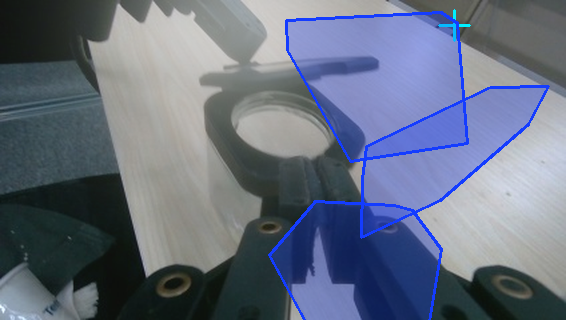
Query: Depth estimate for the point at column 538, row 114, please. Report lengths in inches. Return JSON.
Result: {"result_in": 15.1}
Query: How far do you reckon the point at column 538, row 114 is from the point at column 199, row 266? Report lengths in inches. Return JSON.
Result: {"result_in": 18.2}
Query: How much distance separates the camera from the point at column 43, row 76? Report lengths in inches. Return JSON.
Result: {"result_in": 49.5}
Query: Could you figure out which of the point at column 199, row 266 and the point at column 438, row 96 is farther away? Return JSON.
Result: {"result": "point at column 438, row 96"}
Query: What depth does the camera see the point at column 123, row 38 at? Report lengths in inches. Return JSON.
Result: {"result_in": 13.7}
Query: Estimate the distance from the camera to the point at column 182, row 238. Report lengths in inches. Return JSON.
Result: {"result_in": 7.5}
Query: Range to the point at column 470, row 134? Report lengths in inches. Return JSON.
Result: {"result_in": 12.8}
